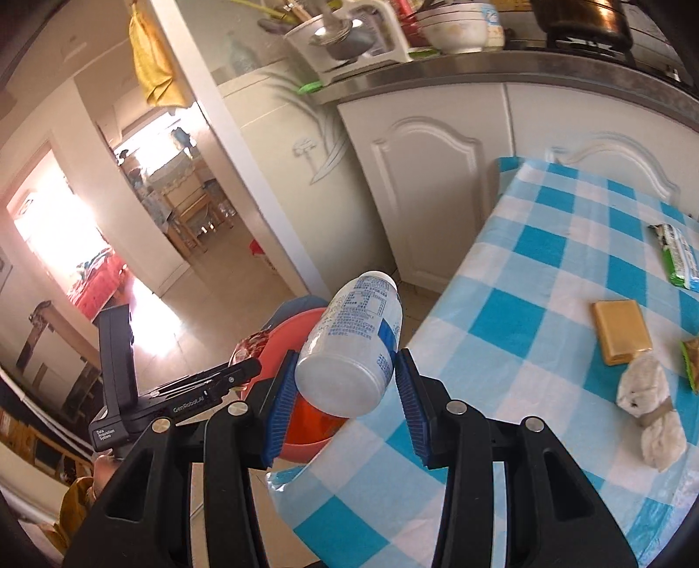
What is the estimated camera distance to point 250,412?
0.241 feet

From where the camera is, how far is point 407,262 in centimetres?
86.3

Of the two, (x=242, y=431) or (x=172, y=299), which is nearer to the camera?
(x=242, y=431)

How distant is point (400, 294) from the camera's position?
105.4cm

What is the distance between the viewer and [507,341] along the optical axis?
0.191m

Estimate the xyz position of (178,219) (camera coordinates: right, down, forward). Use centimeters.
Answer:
(-155.5, -62.4, 199.7)

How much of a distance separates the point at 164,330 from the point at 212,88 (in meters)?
1.768

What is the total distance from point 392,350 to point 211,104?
1.926ft

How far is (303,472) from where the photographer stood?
0.570 ft

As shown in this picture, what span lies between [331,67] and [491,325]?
56.4 cm

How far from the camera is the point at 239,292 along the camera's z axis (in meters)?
1.535

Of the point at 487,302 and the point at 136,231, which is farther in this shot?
the point at 136,231

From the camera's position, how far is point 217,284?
1727 millimetres

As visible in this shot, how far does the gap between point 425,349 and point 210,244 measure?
8.435ft

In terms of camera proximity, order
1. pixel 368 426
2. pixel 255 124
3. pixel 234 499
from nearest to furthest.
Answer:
pixel 234 499 < pixel 368 426 < pixel 255 124

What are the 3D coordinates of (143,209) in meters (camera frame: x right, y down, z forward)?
(-1.768, -0.680, 1.704)

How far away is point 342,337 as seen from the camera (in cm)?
10.8

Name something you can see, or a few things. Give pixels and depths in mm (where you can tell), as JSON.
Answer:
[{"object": "open doorway", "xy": [144, 197], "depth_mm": 1792}, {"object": "yellow cloth", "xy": [153, 61]}]
